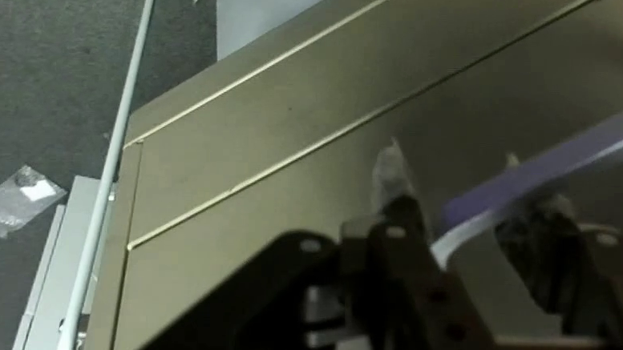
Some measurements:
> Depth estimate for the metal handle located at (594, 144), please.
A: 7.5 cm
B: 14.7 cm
B
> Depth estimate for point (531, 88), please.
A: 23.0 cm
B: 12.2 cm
A
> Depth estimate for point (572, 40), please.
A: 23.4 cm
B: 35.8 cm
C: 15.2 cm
A
